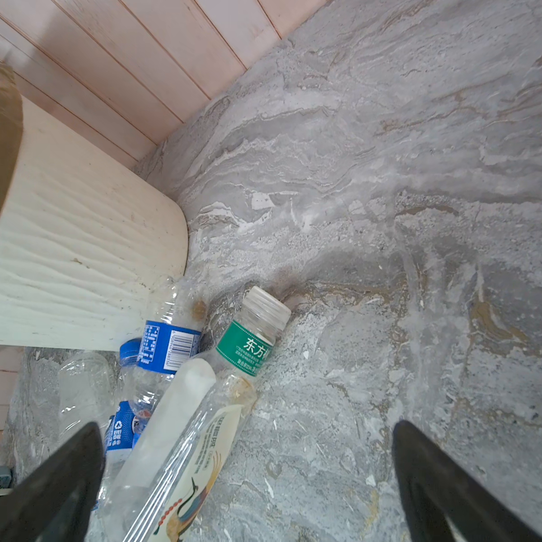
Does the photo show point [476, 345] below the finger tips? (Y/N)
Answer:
N.
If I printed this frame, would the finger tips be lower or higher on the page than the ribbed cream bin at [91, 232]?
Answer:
The finger tips are lower in the frame.
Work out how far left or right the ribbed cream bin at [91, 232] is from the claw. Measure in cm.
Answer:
14 centimetres to the left to line up with the ribbed cream bin at [91, 232].
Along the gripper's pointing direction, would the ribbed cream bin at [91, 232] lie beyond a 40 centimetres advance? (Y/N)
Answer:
N
